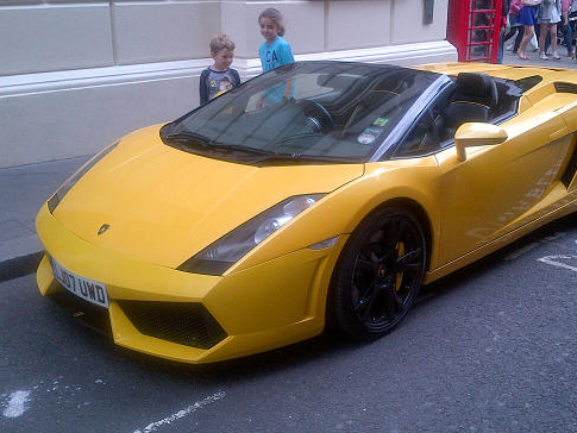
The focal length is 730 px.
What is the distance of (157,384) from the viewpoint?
10.6 feet

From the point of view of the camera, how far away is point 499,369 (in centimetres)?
333

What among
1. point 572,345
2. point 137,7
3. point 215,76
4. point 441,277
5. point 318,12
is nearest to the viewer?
point 572,345

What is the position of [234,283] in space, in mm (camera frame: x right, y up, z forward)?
(-214, -270, 2962)

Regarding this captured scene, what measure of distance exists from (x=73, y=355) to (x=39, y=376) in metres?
0.20

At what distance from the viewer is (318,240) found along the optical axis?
3.15 m

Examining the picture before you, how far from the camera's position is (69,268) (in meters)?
3.29

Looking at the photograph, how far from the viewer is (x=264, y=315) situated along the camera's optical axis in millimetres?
3085

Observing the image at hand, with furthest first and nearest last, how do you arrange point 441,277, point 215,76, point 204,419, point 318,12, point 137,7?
point 318,12
point 137,7
point 215,76
point 441,277
point 204,419

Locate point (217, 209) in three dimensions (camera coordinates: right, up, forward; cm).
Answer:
(-31, 3, 325)

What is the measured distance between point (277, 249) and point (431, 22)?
26.9 feet

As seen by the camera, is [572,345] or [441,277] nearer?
[572,345]

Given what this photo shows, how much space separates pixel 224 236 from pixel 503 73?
124 inches

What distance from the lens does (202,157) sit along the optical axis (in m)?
3.77

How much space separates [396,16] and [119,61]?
4167 millimetres

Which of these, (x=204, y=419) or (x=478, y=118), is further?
(x=478, y=118)

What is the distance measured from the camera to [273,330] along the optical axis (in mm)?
3140

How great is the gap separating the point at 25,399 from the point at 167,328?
69 cm

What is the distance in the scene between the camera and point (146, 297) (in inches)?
118

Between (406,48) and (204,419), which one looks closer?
(204,419)

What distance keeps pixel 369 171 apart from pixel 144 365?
1.37 meters

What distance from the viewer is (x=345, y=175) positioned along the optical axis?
11.2 feet

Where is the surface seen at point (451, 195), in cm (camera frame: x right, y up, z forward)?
(85, 11, 380)
